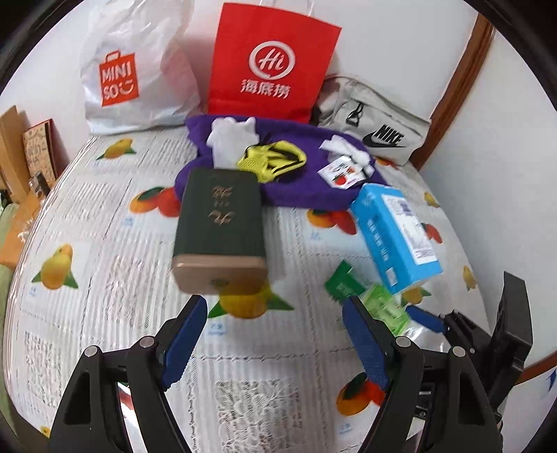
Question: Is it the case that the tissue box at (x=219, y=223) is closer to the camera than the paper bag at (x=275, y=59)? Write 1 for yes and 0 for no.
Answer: 1

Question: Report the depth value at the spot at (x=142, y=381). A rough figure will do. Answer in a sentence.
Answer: The spot at (x=142, y=381) sits about 5 cm away.

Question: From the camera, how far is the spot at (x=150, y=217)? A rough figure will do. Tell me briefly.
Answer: About 23 cm from the camera.

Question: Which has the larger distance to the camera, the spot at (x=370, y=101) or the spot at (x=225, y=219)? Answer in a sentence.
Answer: The spot at (x=370, y=101), it's more distant.

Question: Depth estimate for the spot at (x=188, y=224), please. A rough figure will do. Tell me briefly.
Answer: Roughly 17 cm from the viewpoint.

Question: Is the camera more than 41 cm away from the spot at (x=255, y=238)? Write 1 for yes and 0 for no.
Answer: 0

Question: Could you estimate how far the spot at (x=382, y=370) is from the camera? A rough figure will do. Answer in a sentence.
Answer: It's roughly 6 cm from the lens.

